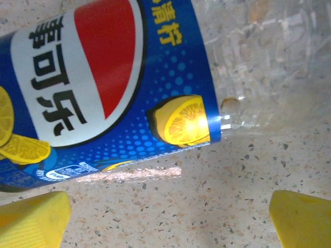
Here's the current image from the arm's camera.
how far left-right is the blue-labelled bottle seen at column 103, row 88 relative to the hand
Best guess: 1.7 centimetres to the left.
